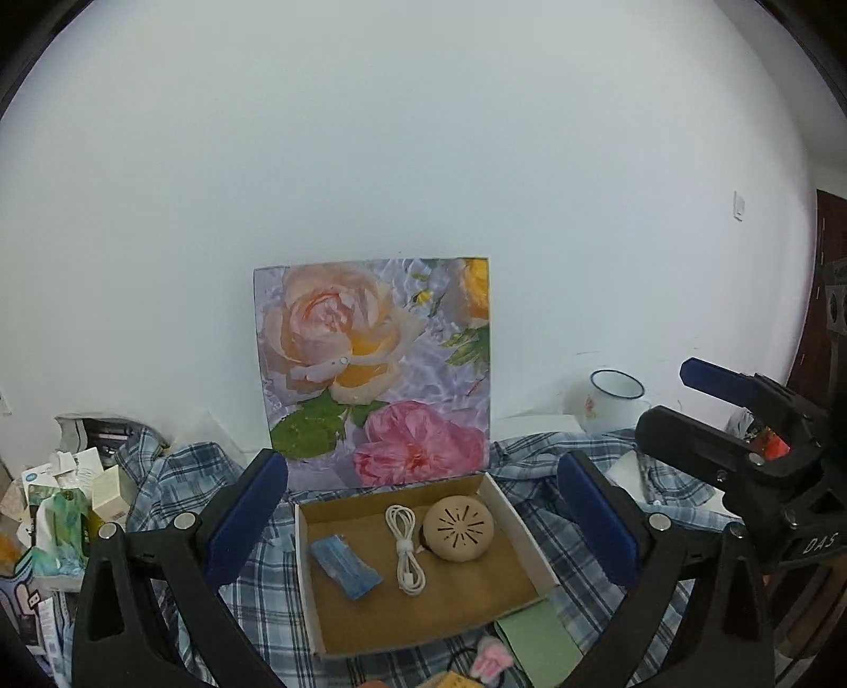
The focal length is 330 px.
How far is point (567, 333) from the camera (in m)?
0.549
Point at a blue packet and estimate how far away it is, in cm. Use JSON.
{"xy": [333, 555], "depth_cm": 27.9}
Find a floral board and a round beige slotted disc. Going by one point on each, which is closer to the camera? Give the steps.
Floral board: at (375, 359), depth ≈ 39.5 cm
Round beige slotted disc: at (457, 524), depth ≈ 33.4 cm
Compare the depths: 33.4 < 39.5
Closer: round beige slotted disc
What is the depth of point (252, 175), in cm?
32.5
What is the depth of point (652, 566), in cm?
4.8
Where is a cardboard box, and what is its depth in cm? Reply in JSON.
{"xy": [466, 596], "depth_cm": 27.2}
